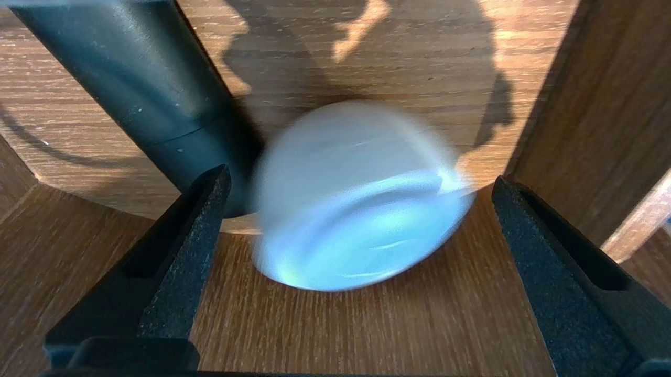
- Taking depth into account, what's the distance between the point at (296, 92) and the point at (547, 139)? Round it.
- About 11 cm.
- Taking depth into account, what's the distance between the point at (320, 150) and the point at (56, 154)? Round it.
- About 15 cm.
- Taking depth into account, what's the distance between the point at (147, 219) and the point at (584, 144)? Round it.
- About 22 cm.
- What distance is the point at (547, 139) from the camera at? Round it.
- 15 cm from the camera.
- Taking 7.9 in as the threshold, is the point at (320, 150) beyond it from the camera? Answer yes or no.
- no
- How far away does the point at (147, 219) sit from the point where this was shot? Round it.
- The depth is 20 cm.
